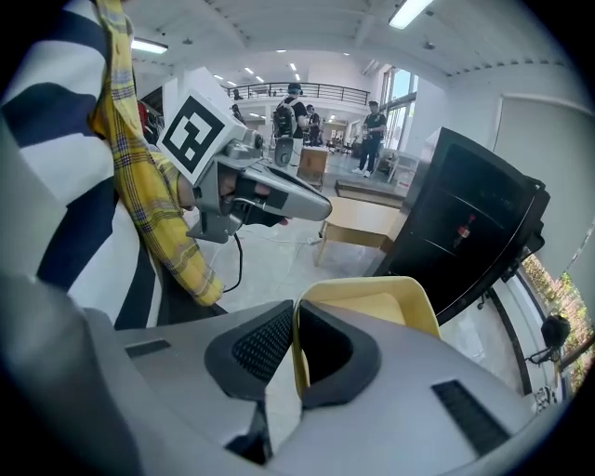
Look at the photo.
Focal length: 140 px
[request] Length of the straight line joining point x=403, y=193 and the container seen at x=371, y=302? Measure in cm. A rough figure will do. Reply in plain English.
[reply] 258 centimetres
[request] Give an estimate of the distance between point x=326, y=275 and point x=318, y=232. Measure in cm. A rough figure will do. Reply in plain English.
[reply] Roughly 46 centimetres in a straight line.
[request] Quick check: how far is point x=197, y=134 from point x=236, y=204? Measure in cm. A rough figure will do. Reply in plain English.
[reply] Approximately 8 centimetres.
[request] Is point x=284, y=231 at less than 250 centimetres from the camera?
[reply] yes
